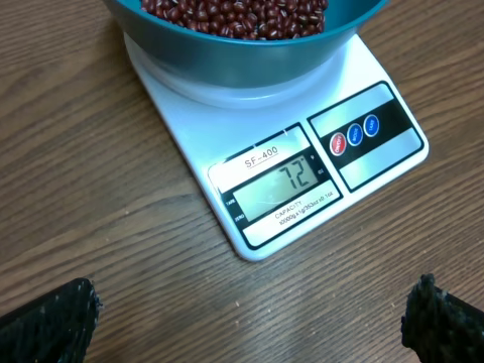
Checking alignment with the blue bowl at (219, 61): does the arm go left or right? left
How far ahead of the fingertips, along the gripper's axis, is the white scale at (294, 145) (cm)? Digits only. 12.4
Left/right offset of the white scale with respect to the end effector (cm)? right 2.4
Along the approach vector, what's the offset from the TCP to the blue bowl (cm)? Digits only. 8.1
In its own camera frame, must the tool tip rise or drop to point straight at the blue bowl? up
